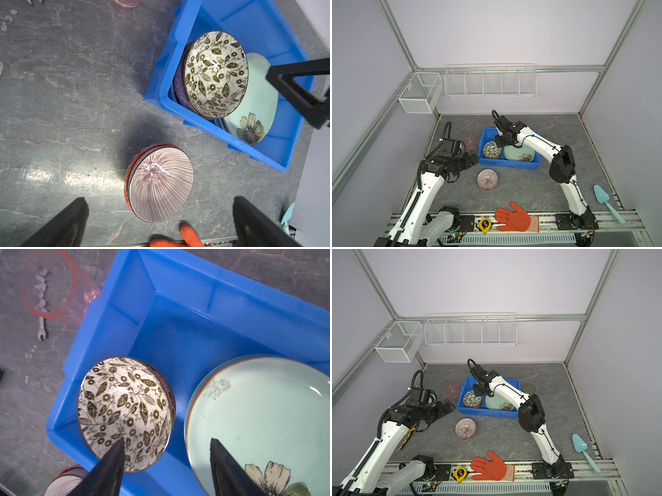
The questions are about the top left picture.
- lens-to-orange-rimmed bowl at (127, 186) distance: 8.3 inches
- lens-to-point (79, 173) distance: 9.1 inches
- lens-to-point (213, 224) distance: 15.8 inches
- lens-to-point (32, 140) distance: 7.8 inches
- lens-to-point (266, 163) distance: 12.3 inches
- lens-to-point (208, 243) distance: 15.9 inches
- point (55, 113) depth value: 8.2 inches
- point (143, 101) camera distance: 10.7 inches
